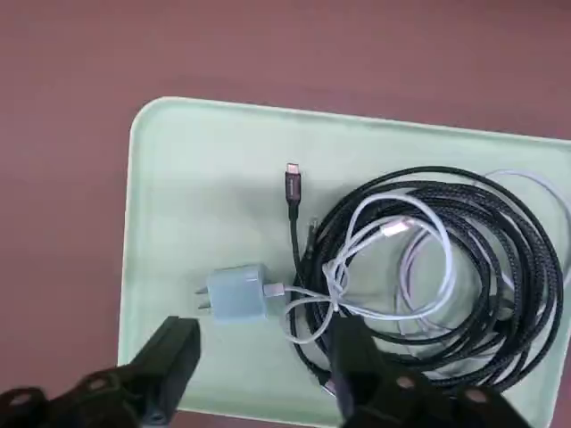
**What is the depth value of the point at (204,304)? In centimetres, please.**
30.1

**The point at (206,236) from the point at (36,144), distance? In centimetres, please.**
16.3

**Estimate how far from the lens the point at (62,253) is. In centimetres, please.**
29.9

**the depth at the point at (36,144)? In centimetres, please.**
28.9

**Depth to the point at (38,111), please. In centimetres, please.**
28.6

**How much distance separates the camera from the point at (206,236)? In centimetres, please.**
29.4

